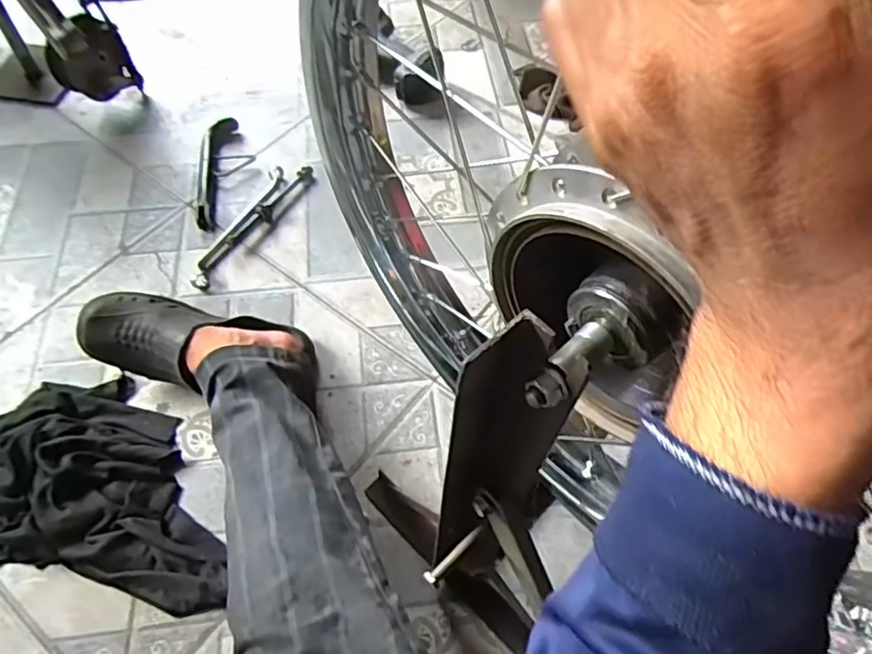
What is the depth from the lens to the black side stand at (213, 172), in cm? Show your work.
Opposite edges: (233, 118), (208, 232)
Real span parallel to the image plane ~ 18.8 cm
Apparent span = sqrt((233 - 208)**2 + (232 - 118)**2) = 117 px
Focal length ~ 610 px
Depth = focal length * real span / apparent span = 610 * 18.8 / 117 = 98.0 cm
